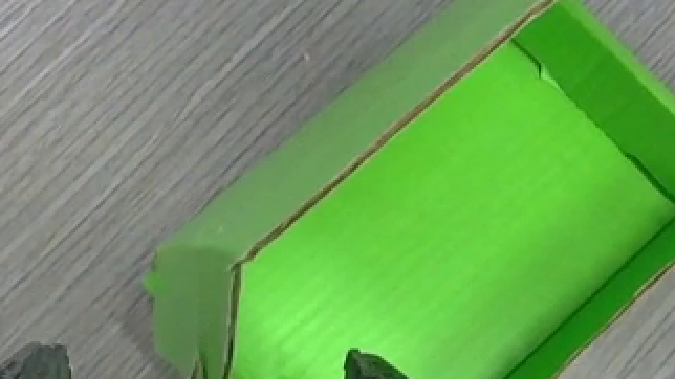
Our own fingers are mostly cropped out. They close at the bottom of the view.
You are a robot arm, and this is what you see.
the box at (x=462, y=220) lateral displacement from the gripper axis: right 68 mm
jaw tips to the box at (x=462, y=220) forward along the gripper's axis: 69 mm
